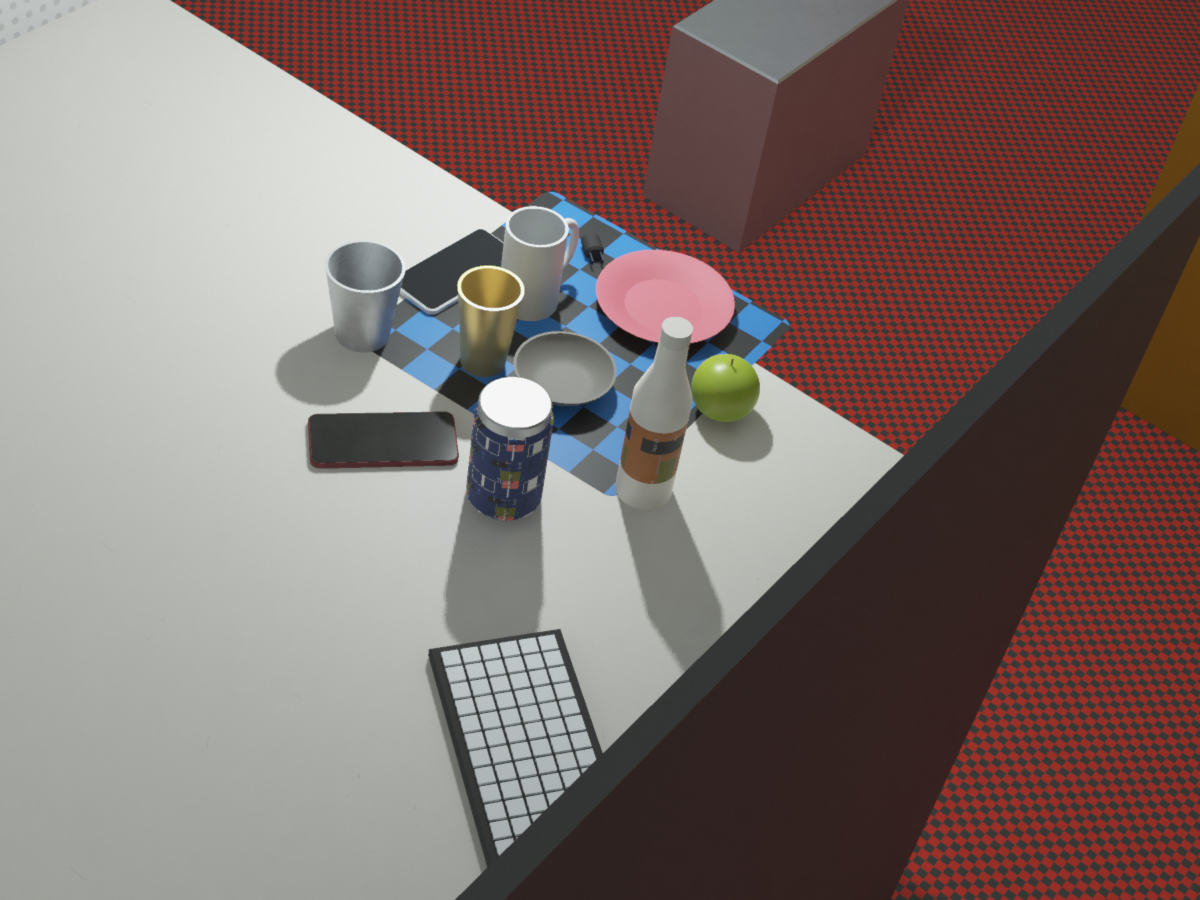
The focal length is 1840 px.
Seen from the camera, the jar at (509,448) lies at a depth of 1.79 m.
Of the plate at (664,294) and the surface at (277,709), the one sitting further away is the plate at (664,294).
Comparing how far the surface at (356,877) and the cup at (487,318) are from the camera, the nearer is the surface at (356,877).
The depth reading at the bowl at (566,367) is 2.04 m.
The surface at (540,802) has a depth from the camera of 1.63 m.
